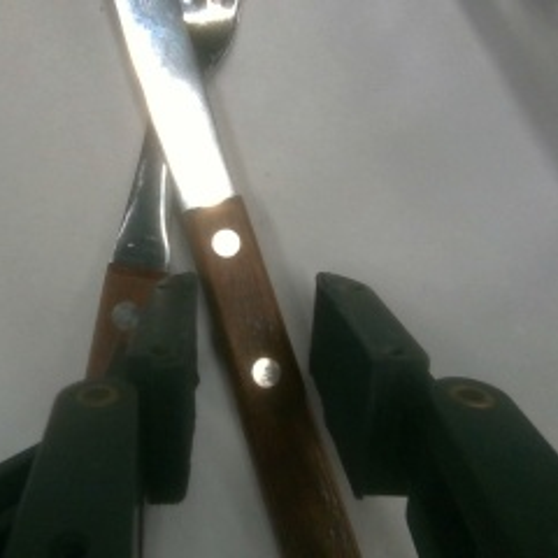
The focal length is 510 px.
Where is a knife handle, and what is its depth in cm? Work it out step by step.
Location: (312, 528)
Edge pixels: (235, 395), (299, 374)
Size in pixels = sqrt((299 - 235)^2 + (395 - 374)^2) = 67 px
Physical size: about 1.4 cm
Distance from the camera = focal length * physical size / size in pixels = 510 * 1.4 / 67 = 10.7 cm
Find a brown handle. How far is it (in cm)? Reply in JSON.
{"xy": [126, 287], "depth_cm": 10.7}
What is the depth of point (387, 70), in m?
0.12
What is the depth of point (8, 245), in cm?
11.8
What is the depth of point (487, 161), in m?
0.12
